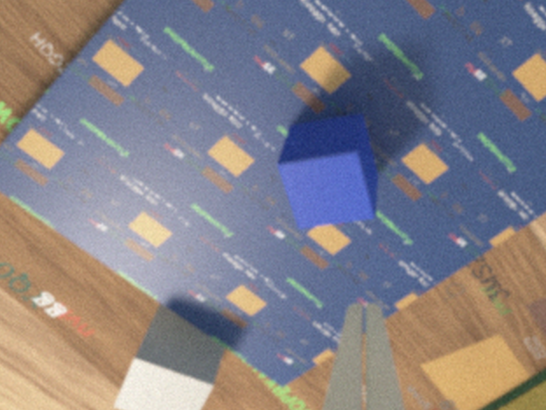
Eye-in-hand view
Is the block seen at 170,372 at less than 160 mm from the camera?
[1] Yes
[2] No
[2] No
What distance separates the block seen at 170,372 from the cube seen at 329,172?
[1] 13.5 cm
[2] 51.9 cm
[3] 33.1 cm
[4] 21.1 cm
[1] 13.5 cm
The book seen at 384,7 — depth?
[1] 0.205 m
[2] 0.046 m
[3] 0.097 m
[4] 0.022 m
[1] 0.205 m
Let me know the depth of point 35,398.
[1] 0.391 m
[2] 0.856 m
[1] 0.391 m
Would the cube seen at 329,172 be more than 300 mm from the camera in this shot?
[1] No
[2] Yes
[1] No
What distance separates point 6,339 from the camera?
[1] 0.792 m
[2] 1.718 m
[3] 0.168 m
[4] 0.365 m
[4] 0.365 m
